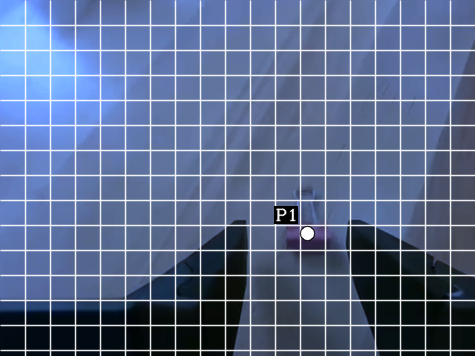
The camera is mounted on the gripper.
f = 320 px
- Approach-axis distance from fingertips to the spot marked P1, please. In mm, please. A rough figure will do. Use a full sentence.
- The forward offset of the spot marked P1 from the gripper's fingertips along the approach axis is 8 millimeters.
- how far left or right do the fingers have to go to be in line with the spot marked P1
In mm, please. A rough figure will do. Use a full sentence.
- The lateral move that lines the hand up with the spot marked P1 is 2 millimeters to the right.
